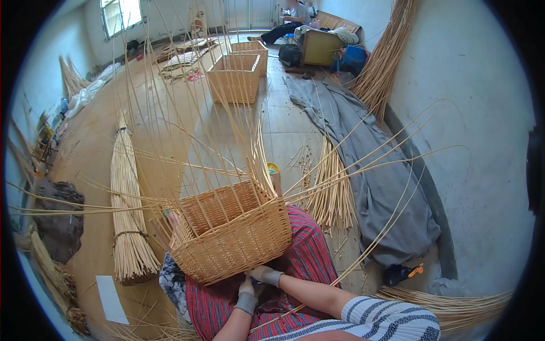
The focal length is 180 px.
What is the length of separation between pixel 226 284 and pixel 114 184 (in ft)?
3.10

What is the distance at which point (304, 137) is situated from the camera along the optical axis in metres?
1.25

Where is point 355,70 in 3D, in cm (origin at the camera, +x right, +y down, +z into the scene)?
(94.0, -113.9, 161.3)

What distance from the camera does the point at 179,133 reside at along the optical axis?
122.3cm

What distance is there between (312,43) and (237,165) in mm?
1657

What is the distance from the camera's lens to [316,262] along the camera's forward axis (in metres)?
0.49

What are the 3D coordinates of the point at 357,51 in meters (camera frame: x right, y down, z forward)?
(0.868, -1.233, 1.348)

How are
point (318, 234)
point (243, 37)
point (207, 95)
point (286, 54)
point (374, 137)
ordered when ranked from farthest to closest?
point (243, 37)
point (286, 54)
point (207, 95)
point (374, 137)
point (318, 234)

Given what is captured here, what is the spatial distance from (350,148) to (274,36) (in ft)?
7.64

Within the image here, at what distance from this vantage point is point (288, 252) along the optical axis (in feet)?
1.84

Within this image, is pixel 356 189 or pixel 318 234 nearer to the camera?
pixel 318 234

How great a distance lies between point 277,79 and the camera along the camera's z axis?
1662 mm

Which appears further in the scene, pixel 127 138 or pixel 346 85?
pixel 346 85

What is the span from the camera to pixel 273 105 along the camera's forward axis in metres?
1.44

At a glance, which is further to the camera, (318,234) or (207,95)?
(207,95)

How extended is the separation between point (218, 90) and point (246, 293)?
4.951ft

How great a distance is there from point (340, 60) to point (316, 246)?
1.85 metres

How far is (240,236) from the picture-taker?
0.52 m

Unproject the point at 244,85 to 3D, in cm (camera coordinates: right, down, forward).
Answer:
(-22.3, -65.2, 122.5)

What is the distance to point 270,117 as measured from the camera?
1.36m

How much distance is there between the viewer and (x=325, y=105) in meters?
1.41

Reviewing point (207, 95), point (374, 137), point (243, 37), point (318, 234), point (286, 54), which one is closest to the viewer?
point (318, 234)

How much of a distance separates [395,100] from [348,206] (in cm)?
109.6
